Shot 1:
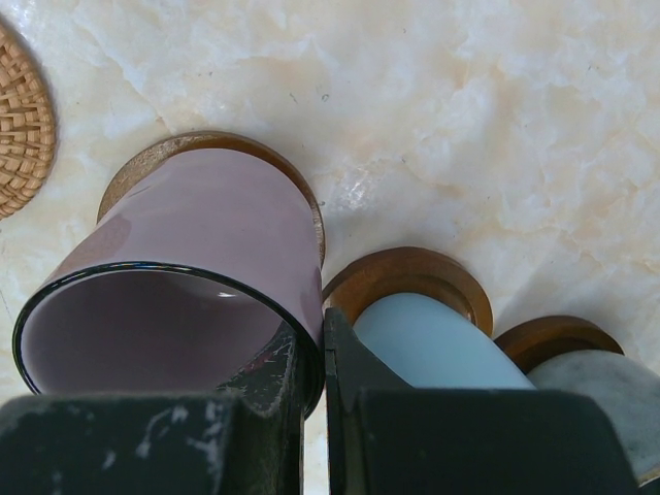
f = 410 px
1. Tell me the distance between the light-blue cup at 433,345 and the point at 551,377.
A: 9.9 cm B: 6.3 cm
A
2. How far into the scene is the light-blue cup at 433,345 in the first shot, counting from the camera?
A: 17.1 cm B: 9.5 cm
A
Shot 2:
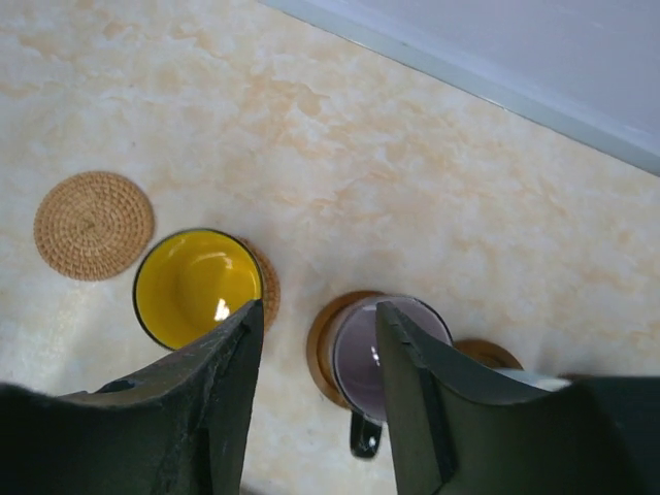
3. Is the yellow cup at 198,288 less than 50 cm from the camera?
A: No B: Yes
B
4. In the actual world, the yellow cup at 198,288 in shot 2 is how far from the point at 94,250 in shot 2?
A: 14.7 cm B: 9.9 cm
B
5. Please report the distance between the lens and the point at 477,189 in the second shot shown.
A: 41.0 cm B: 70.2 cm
A
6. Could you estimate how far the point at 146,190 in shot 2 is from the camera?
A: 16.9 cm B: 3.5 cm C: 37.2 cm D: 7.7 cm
C
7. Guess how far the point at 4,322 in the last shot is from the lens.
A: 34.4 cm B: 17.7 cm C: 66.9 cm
A
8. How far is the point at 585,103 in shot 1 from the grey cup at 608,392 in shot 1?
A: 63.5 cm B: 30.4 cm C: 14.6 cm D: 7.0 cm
C
